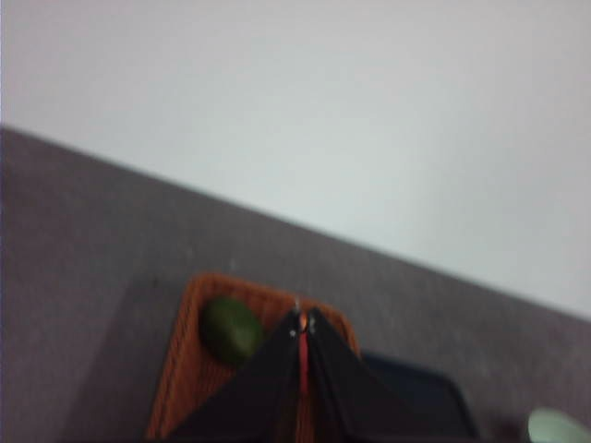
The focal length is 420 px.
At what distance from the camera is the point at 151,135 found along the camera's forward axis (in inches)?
27.50

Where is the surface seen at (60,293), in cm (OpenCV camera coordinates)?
(-25.9, 7.6, 44.3)

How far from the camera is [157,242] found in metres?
0.582

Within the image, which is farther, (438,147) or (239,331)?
(438,147)

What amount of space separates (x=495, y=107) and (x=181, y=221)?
0.562 metres

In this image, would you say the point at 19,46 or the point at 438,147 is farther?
the point at 438,147

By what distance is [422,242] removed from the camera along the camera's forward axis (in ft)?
2.830

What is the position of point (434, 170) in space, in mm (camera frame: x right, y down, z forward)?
(236, -94, 781)

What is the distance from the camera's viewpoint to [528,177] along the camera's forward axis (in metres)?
0.807

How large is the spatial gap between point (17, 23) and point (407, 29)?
577 mm

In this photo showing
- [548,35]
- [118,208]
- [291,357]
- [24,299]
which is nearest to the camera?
[291,357]

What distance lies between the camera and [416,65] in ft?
2.245

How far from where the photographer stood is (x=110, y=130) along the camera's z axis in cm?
68.9

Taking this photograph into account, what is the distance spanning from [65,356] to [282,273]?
1.044 feet

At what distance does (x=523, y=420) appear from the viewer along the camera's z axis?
58.3 cm

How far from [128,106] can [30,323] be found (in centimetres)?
39.2

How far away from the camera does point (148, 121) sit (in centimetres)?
68.7

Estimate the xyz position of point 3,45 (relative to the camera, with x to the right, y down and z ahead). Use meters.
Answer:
(-0.446, -0.257, 0.612)

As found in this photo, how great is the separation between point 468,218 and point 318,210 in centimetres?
30.5

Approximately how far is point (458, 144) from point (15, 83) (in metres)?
0.731

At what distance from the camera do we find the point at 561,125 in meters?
0.759

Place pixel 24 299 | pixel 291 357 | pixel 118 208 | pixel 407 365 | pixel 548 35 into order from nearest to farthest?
pixel 291 357 → pixel 24 299 → pixel 407 365 → pixel 118 208 → pixel 548 35

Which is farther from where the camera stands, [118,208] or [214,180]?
[214,180]
